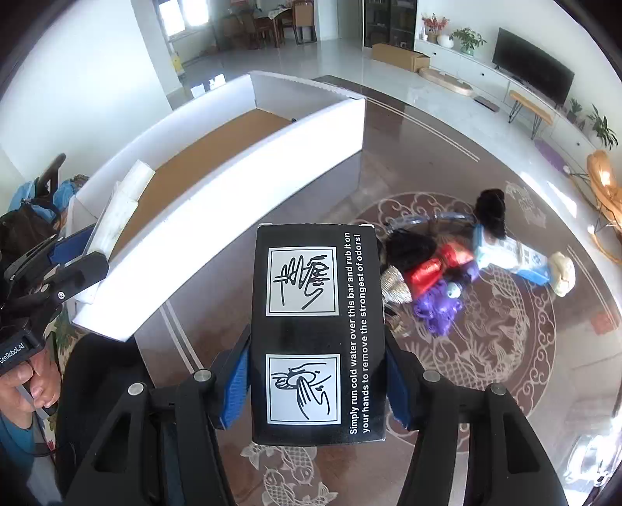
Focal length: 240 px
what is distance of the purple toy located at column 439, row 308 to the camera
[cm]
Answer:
22.4
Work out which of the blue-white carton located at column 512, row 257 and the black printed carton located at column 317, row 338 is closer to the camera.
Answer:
black printed carton
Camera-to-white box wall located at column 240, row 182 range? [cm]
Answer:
24.7
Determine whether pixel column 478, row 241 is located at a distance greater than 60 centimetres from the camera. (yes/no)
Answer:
no
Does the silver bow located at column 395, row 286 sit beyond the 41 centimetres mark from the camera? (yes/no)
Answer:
no
